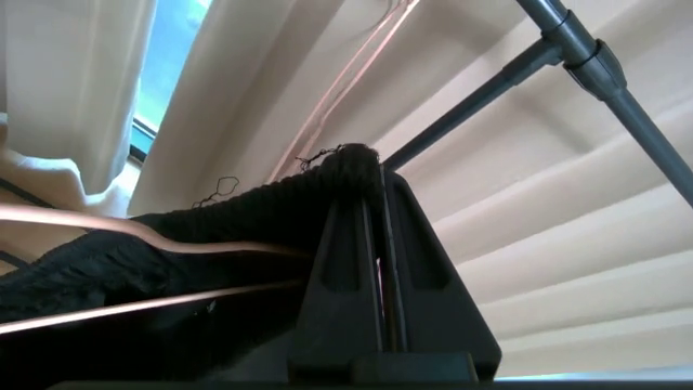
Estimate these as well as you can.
Give the 3D distance separating the spot at x=179, y=111 and the spot at x=668, y=103.
Options: 0.246 m | 0.557 m | 0.370 m | 0.838 m
-> 0.838 m
Checking: how far is the spot at x=492, y=177 from my camera right now?
Options: 0.643 m | 2.109 m | 0.955 m | 1.420 m
-> 0.643 m
How far into the scene is the spot at x=80, y=143, counting from the camera?
Options: 1.004 m | 1.838 m
-> 1.004 m
